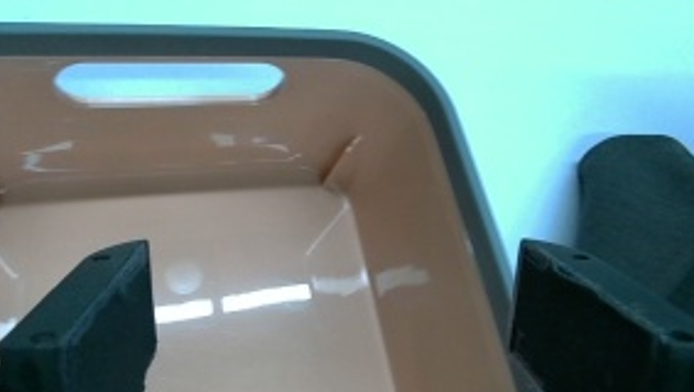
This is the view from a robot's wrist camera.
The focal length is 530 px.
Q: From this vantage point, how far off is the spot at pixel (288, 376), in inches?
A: 8.8 in
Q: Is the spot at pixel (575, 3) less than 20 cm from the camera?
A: No
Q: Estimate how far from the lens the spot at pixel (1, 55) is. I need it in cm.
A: 16.1 cm
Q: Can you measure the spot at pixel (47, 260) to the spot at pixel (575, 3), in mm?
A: 391 mm
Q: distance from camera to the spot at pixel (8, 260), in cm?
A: 20.4 cm
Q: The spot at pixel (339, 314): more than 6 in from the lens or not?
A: Yes
